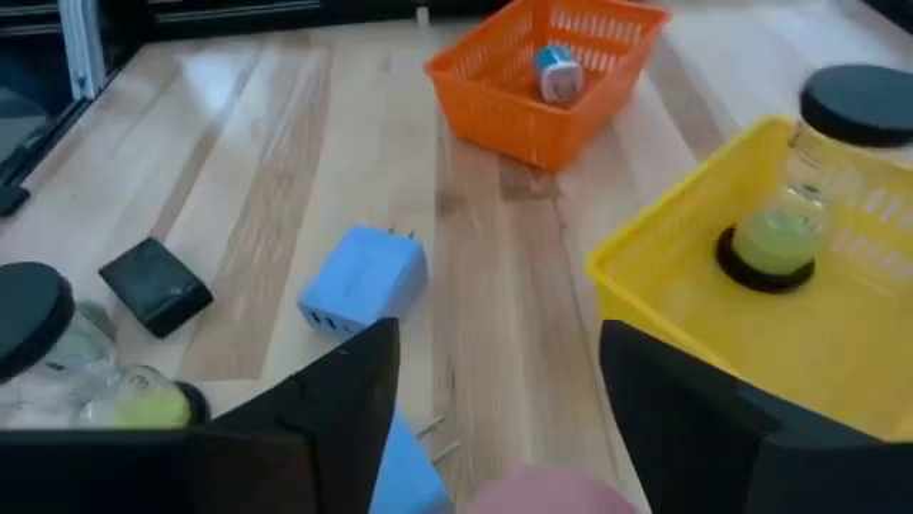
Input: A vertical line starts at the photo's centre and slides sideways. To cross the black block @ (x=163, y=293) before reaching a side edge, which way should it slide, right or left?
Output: left
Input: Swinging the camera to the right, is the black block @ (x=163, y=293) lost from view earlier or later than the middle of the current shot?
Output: earlier
